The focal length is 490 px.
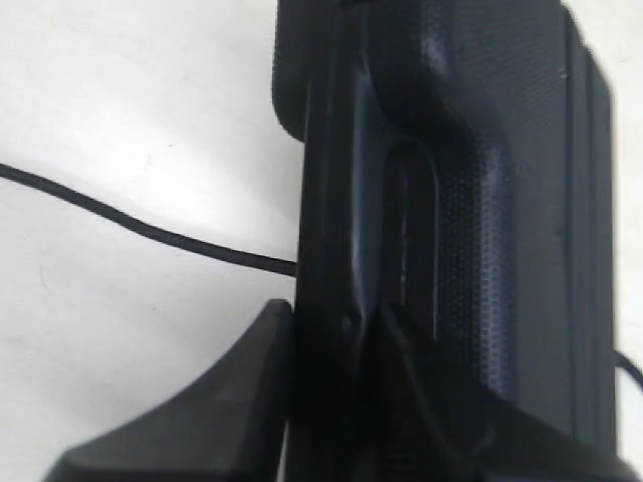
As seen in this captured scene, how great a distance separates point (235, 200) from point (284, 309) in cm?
18.3

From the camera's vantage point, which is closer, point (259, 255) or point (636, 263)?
point (259, 255)

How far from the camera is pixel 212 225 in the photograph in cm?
28.0

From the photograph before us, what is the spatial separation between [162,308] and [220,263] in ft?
0.127

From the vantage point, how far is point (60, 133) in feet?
0.893

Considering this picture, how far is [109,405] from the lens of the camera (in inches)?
10.18

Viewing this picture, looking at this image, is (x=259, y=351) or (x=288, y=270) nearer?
(x=259, y=351)

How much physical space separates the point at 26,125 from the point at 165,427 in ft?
0.854

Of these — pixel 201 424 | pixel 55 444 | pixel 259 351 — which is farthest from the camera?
pixel 55 444

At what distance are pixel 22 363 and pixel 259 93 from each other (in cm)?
19.2

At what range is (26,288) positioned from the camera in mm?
259

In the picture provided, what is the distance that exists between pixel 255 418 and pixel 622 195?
0.337 meters

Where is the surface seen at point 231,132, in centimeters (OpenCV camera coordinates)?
(-5.2, -5.2, 28.9)

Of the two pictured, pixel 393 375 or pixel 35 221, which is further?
pixel 35 221

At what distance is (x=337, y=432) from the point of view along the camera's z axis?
0.101 meters

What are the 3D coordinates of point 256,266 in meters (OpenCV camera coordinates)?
(-0.036, 0.026, 0.280)

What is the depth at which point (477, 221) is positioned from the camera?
11.2 cm

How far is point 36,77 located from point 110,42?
44 mm

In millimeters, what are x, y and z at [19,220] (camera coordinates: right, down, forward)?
(-158, 0, 263)

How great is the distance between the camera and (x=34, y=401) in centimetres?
25.3

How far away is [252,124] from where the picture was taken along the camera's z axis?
292 millimetres

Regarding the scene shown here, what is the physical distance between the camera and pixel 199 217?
279 millimetres

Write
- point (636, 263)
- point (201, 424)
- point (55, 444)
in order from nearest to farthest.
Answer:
1. point (201, 424)
2. point (55, 444)
3. point (636, 263)
